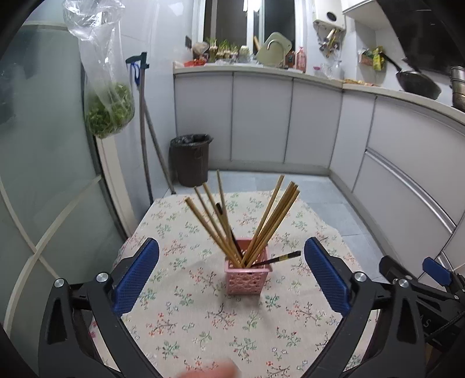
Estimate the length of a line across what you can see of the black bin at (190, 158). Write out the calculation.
True span: about 36.5 cm
Edges: (185, 186), (192, 134)
Span in pixels = sqrt((192 - 185)^2 + (186 - 134)^2) = 52 px
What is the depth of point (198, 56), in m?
1.332
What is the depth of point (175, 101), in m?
1.101
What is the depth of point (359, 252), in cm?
68.9
